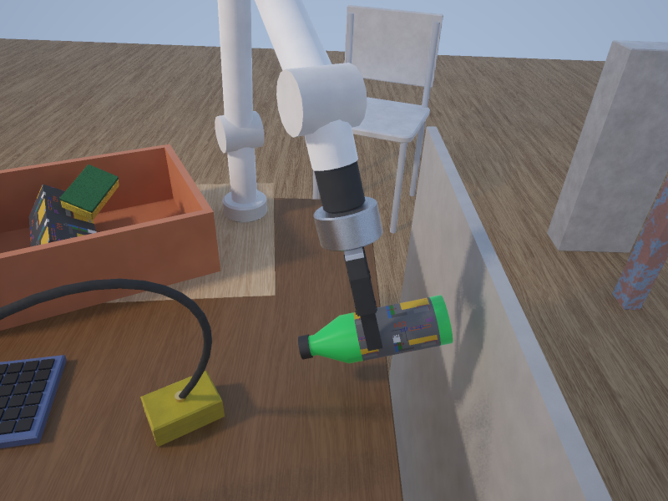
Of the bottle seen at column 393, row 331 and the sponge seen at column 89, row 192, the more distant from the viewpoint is the sponge.
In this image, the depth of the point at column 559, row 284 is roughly 194.8 centimetres.
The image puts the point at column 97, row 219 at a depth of 97.3 centimetres.
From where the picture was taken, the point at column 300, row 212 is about 103.0 centimetres away.
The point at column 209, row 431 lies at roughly 59.6 centimetres from the camera.
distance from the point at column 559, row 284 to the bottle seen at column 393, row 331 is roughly 159.2 centimetres
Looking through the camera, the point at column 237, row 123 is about 88.0 centimetres away.
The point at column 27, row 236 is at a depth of 91.4 centimetres.
